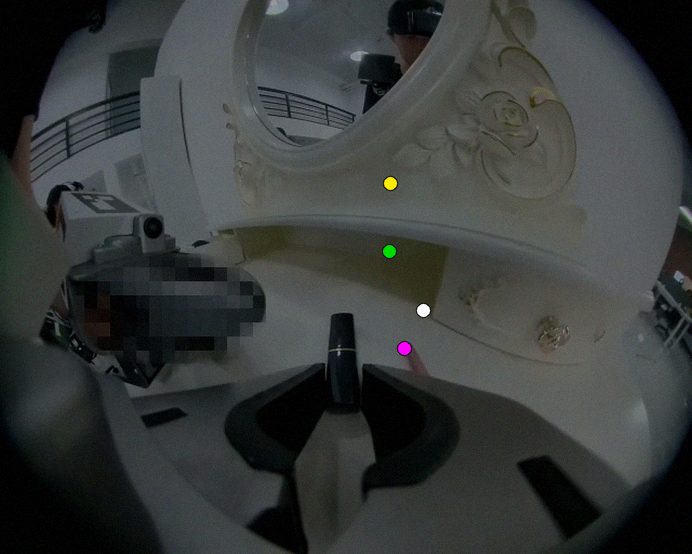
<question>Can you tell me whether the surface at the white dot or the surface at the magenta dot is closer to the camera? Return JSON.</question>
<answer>{"estimate": "surface at the magenta dot"}</answer>
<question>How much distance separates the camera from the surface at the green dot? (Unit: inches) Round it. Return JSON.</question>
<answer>{"estimate_in": 10}</answer>
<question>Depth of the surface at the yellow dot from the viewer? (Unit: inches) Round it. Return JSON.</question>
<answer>{"estimate_in": 8}</answer>
